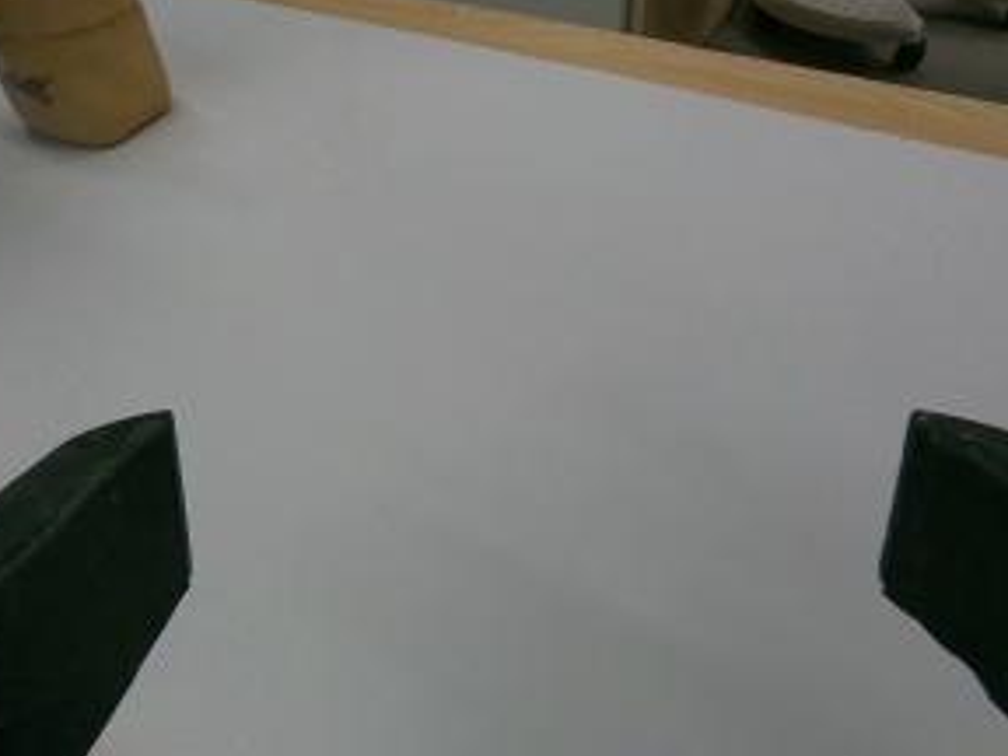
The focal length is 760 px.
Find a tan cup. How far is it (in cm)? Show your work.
Position in the image: (71, 47)
Endpoints: (2, 80), (148, 29)
Size in pixels = sqrt((148 - 2)^2 + (80 - 29)^2) = 155 px
Real size: about 7.5 cm
Distance = focal length * real size / size in pixels = 760 * 7.5 / 155 = 36.8 cm
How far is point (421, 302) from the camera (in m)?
0.288
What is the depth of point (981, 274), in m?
0.278
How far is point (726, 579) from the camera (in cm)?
20.2
